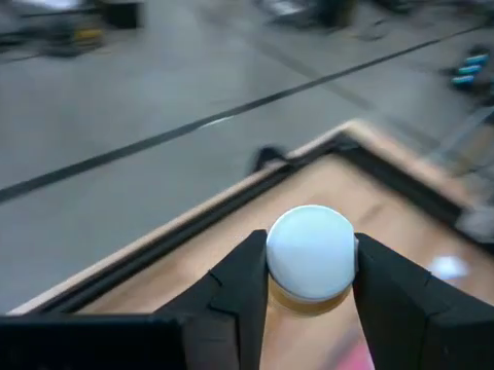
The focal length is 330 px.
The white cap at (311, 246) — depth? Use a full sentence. The range from the camera to the white cap at (311, 246) is 9 centimetres.
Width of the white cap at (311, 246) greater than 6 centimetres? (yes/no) no
